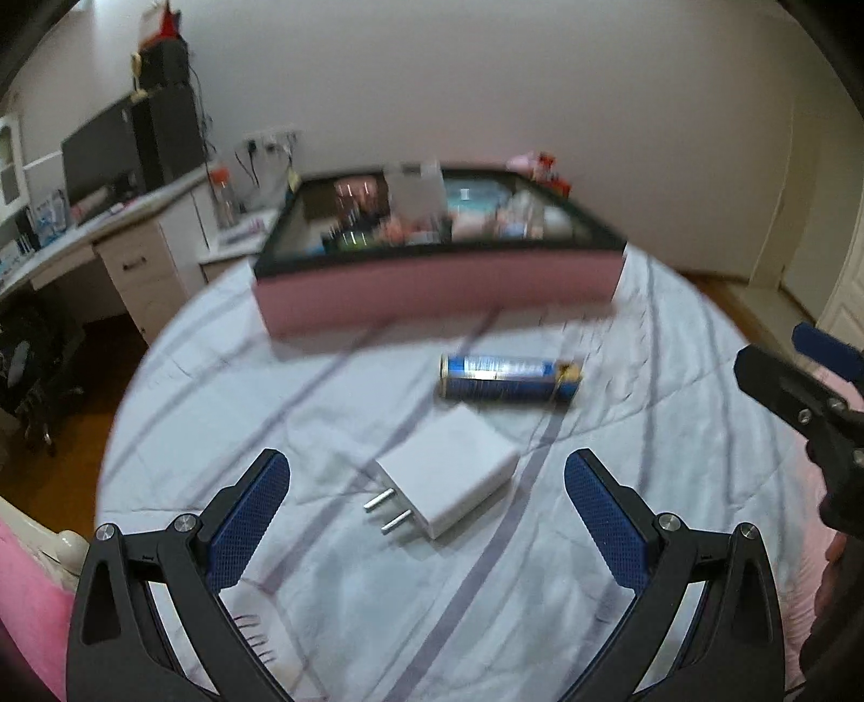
Input: Let me know whether the blue cylindrical can exceeds 5cm in width.
Output: no
Input: Need to know the nearer one: the blue cylindrical can or the white plug adapter.
Output: white plug adapter
Input: What's the camera depth reading for the pink storage box (centimetres)?
Output: 21.6
Input: The white plug adapter at (451,479) and the blue cylindrical can at (511,377): distance (centimetres)?
Output: 6.8
